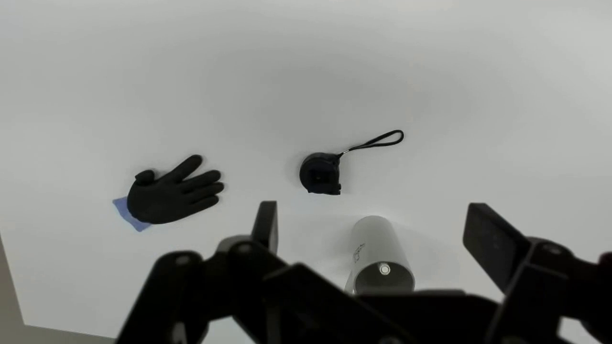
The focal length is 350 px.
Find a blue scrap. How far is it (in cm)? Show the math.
Position in the image: (127, 216)
Edges: (116, 198), (145, 229)
Size in the image = sqrt((145 - 116)**2 + (229 - 198)**2) = 42 px
Physical size ~ 7.1 cm
Depth = focal length * physical size / size in the image = 350 * 7.1 / 42 = 59.2 cm
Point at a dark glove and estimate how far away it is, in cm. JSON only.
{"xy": [172, 193], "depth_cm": 56.5}
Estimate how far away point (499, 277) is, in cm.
13.3
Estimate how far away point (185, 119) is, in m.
0.528
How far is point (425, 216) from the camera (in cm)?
58.3
